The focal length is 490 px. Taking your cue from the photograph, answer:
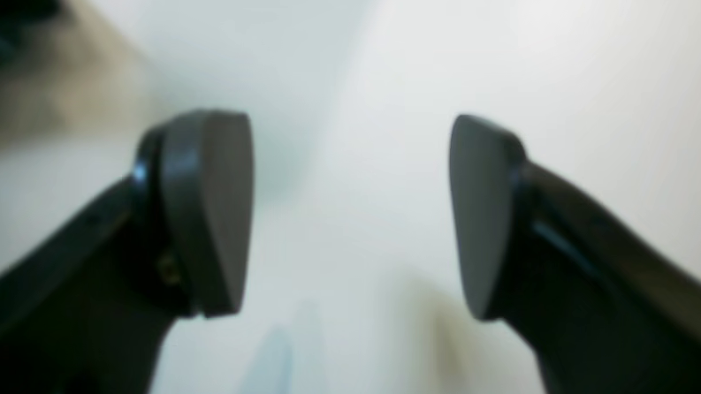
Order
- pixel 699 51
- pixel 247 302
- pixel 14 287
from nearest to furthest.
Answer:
pixel 14 287
pixel 247 302
pixel 699 51

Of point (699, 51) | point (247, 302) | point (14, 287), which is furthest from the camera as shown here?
point (699, 51)

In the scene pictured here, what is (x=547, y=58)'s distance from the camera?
243 millimetres

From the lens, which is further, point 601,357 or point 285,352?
point 285,352

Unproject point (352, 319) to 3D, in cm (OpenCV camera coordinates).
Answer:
(0.1, 5.1, 20.3)

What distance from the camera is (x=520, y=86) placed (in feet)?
0.775

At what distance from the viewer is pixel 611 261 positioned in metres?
0.067

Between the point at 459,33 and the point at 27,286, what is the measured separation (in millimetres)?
210

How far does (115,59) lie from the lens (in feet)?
0.594

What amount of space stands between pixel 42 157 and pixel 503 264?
0.163 meters

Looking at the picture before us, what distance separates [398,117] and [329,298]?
0.084 m

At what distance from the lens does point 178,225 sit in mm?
82

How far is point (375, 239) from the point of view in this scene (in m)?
0.209

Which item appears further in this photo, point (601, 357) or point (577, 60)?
point (577, 60)

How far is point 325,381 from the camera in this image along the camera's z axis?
0.198 meters

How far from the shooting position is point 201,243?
8.5cm

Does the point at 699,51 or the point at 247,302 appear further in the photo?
the point at 699,51

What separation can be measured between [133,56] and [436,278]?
0.504 ft

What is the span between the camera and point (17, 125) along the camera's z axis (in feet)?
0.557

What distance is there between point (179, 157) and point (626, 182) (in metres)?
0.243

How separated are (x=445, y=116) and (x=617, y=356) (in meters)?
0.169

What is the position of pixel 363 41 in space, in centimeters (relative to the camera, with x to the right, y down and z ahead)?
(0.6, -6.9, 21.3)

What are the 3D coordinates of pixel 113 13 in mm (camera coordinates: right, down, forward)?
(-90, -70, 182)
